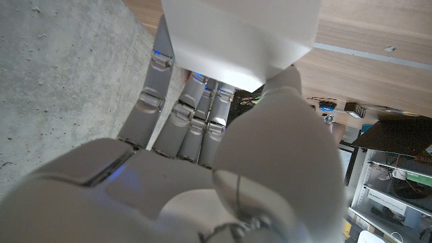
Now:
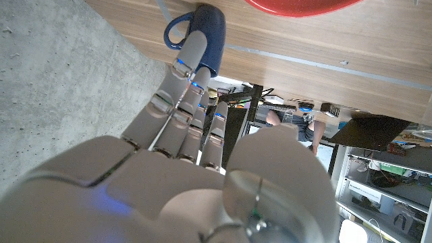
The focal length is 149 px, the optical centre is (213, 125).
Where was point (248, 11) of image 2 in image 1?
out of view
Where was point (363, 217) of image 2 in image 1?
[384, 229]
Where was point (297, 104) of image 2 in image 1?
[317, 103]
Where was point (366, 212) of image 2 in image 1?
[388, 224]
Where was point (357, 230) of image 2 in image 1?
[376, 241]
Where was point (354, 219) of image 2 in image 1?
[373, 230]
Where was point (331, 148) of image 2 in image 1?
[350, 153]
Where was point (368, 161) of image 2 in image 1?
[392, 169]
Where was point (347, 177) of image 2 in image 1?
[366, 185]
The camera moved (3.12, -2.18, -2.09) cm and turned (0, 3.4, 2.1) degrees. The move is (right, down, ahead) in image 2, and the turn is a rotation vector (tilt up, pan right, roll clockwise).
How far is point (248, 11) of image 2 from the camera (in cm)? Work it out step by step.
Same point in image 1: out of view, so can't triangulate
Estimated depth ≈ 27.1 cm
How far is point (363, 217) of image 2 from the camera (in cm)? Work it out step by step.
Same point in image 1: (384, 229)
Lens distortion: small, but non-square pixels can throw off triangulation
Estimated depth ≈ 170.3 cm
